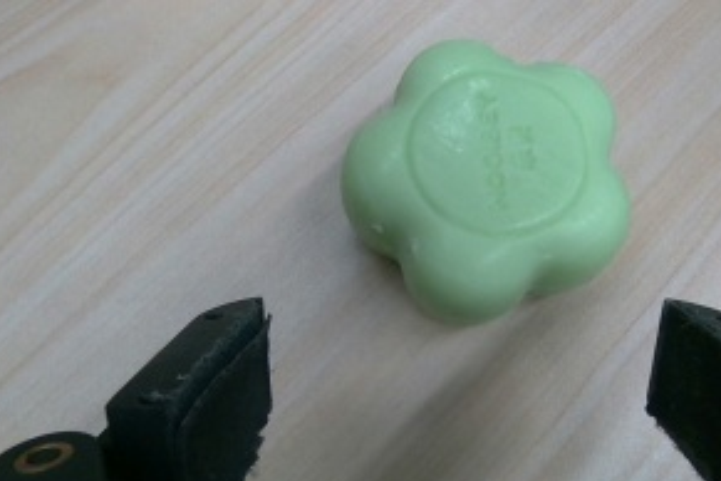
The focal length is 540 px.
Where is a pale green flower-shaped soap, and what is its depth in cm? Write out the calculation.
Position in the image: (484, 189)
Endpoints: (354, 224), (612, 124)
Size in pixels = √((612 - 354)² + (224 - 124)²) = 277 px
True size ≈ 6.2 cm
Depth = focal length · true size / size in pixels = 540 · 6.2 / 277 = 12.1 cm
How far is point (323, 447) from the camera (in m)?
0.133
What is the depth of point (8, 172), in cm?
14.6
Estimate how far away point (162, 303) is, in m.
0.139
